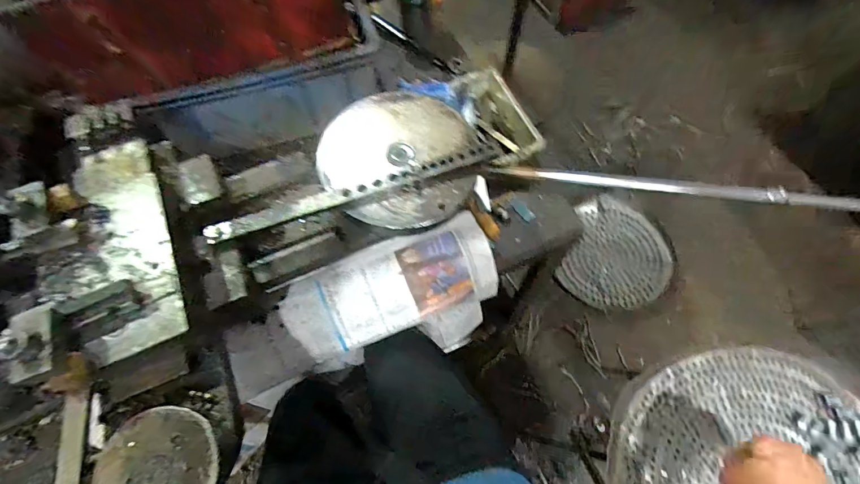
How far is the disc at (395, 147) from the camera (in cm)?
49.7
